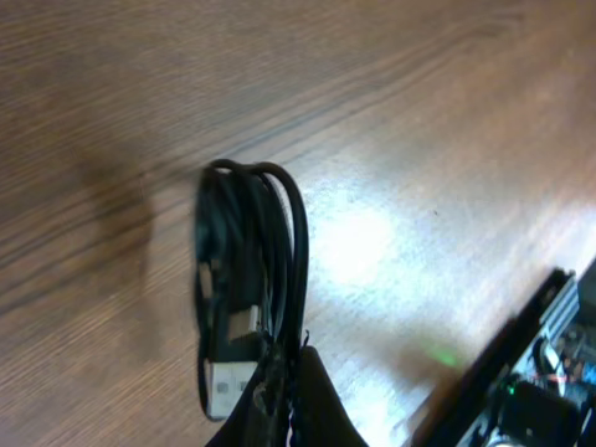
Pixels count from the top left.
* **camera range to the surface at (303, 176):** 263 mm
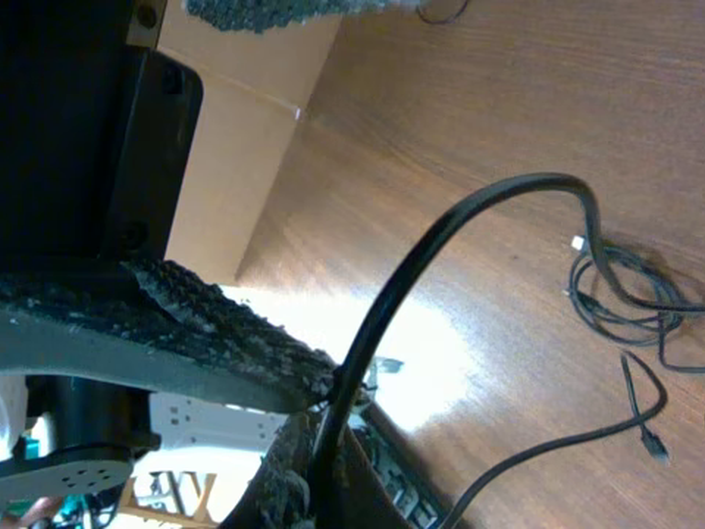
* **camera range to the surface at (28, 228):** 99 mm
